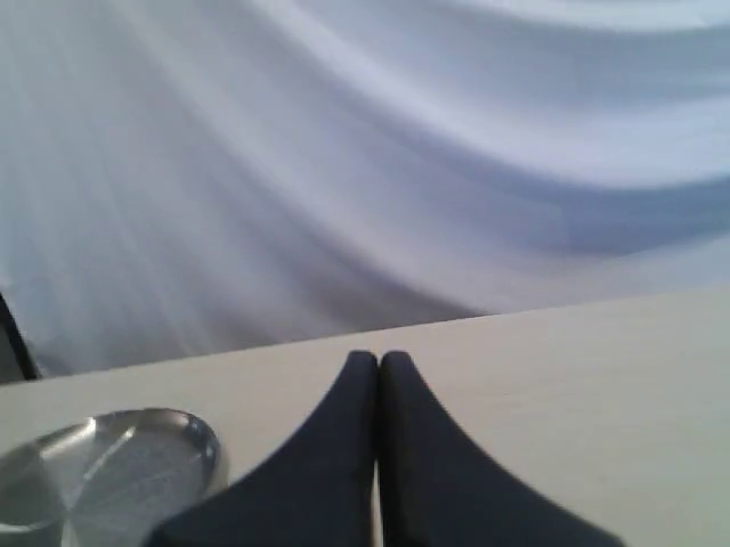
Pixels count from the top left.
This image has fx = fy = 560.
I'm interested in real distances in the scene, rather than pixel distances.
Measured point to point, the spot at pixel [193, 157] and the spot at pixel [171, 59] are 7 inches apart.
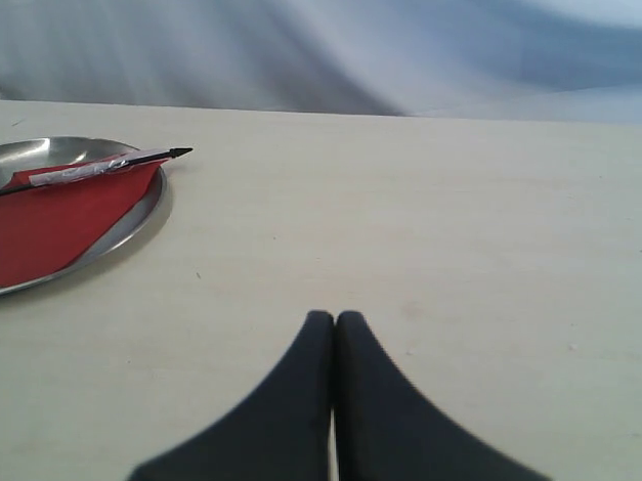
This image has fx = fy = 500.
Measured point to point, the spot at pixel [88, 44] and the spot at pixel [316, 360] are 47 inches apart.
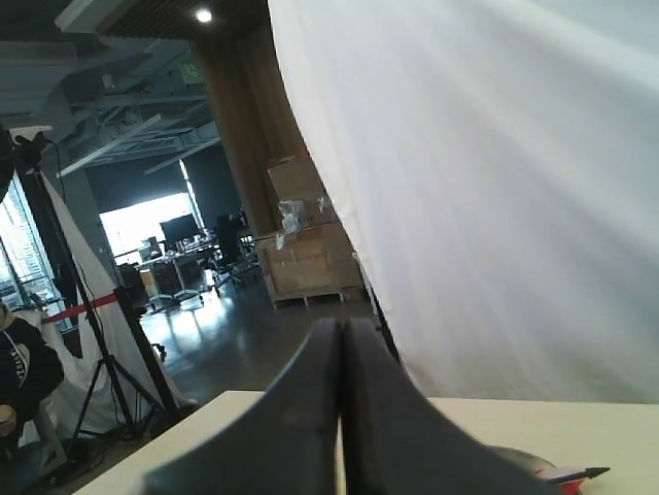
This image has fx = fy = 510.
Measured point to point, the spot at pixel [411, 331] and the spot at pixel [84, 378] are 93 inches apart.
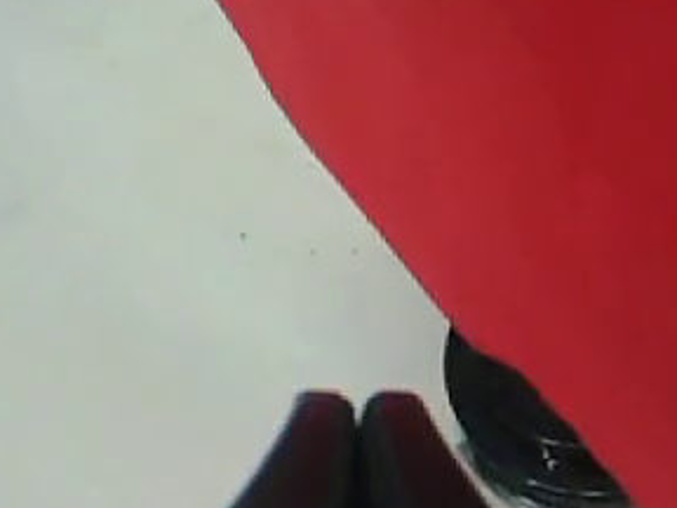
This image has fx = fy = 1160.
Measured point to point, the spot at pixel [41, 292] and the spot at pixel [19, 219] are 1 inch apart.
